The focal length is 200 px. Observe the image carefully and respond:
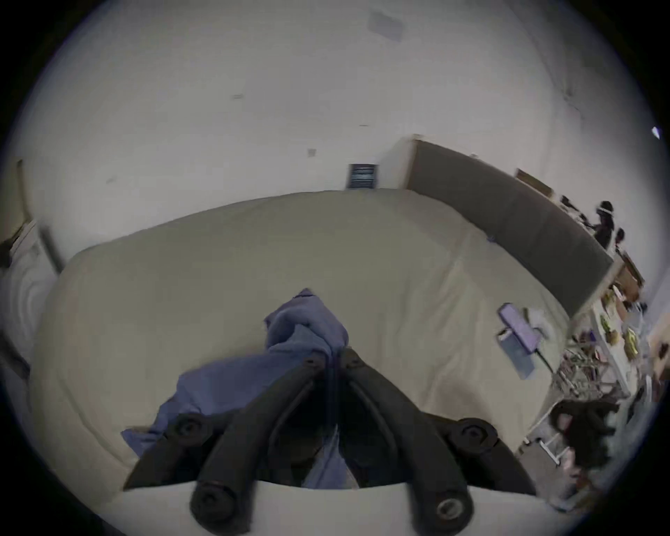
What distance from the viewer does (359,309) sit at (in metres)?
0.40

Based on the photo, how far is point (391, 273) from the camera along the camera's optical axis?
1.618ft

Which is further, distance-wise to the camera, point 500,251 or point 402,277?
point 500,251

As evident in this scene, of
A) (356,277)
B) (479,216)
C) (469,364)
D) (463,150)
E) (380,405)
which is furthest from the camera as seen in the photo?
(463,150)

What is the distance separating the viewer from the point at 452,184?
788 millimetres

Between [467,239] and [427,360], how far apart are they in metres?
0.53

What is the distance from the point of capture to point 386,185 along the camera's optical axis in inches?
44.84

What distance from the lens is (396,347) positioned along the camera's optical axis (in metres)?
0.34

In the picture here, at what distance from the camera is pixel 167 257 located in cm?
46.2

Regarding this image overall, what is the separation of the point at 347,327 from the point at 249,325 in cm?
18.7

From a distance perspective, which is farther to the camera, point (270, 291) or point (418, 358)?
point (270, 291)

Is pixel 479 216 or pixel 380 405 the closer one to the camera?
pixel 380 405

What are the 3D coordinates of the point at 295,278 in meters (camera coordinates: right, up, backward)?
(-0.092, -0.022, -0.452)

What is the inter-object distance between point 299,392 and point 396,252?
0.54 metres

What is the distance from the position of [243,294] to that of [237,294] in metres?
0.01

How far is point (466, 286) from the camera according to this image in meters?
0.47

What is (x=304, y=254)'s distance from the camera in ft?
1.71

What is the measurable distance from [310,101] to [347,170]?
0.41m

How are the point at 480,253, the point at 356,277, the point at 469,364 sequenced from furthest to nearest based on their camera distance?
1. the point at 480,253
2. the point at 356,277
3. the point at 469,364

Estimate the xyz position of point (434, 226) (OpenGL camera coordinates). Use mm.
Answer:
(385, 163, -697)

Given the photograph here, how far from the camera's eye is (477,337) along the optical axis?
1.192ft

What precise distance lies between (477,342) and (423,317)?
14.9 cm

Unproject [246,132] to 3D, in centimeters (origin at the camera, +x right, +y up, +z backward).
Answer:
(-37.1, 56.9, -64.3)
